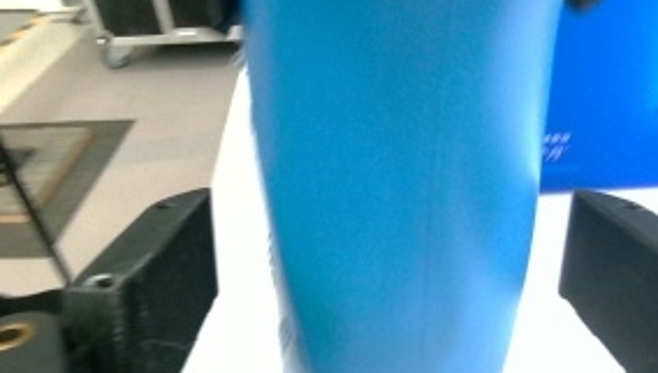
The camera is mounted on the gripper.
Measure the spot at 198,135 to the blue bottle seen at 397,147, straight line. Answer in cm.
173.1 cm

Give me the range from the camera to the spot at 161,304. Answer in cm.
7.7 cm

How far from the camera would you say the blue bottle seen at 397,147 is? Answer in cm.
8.1 cm

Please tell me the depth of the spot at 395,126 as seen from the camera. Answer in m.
0.079 m

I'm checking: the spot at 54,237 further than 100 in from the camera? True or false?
false

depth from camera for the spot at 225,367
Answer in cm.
20.4 cm

